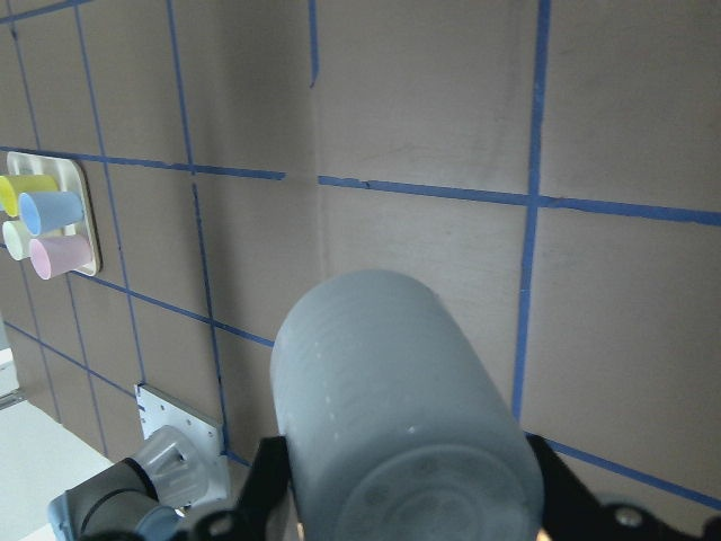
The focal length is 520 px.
Give your best guess for how wide the cup located at (56, 256) is. Roughly is fine. Say it as you would aloud. Answer: sixty-six millimetres
